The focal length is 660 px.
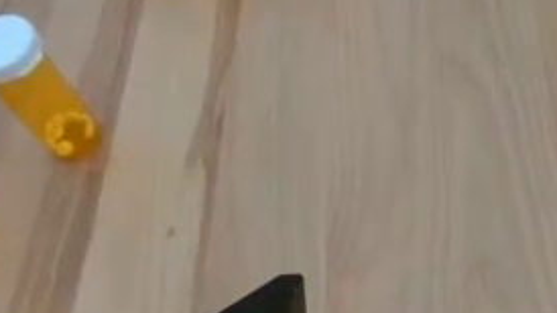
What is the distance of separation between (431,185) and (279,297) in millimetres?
171

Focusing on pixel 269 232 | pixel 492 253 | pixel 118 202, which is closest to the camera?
pixel 492 253

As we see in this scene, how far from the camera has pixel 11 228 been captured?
0.283 meters

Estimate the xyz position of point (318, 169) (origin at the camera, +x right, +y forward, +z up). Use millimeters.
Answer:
(17, 269, -6)

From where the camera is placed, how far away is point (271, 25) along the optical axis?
0.316 metres

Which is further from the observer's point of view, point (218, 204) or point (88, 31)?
point (88, 31)

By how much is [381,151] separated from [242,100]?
0.218ft

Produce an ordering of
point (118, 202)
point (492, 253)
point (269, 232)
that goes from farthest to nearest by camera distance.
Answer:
1. point (118, 202)
2. point (269, 232)
3. point (492, 253)

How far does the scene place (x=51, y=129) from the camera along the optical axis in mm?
282

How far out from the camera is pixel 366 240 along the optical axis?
0.814ft

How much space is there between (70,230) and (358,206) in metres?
0.115

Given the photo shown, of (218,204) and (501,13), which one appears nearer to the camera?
(218,204)

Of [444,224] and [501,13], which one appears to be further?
[501,13]

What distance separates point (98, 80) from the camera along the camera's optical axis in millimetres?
318

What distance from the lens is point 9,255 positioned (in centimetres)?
27.7

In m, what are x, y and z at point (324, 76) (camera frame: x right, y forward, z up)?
(0.021, 0.295, 0.035)

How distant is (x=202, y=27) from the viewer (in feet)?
1.063

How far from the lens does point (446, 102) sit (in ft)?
0.899

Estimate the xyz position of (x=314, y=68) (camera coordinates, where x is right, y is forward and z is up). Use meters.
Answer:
(0.017, 0.298, 0.039)

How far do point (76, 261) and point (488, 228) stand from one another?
0.159m

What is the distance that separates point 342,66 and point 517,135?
3.29 inches

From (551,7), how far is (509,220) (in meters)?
0.113

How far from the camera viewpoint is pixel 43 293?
0.867 ft
